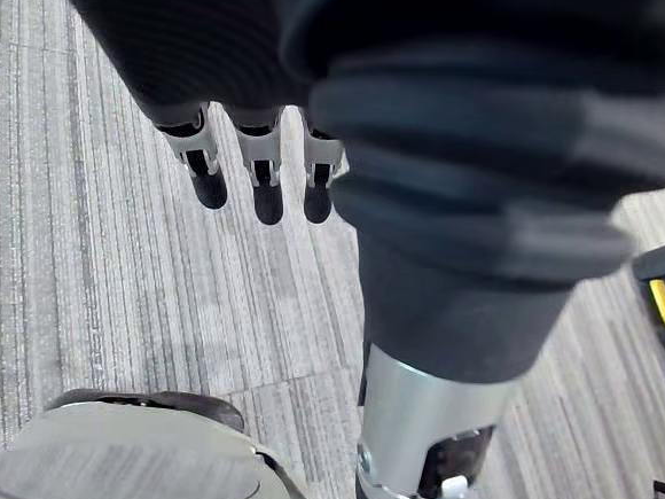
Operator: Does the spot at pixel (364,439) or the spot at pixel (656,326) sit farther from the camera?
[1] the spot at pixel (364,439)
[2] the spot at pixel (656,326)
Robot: 2
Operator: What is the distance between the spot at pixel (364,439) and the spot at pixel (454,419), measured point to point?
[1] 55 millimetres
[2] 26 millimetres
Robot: 2
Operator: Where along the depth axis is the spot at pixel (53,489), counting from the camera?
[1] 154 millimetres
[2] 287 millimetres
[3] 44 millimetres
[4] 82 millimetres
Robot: 1
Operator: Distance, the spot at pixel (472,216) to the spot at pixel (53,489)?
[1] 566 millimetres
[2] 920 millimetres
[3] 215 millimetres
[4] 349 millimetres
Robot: 3
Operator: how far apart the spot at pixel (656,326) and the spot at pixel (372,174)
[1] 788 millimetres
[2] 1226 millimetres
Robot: 2
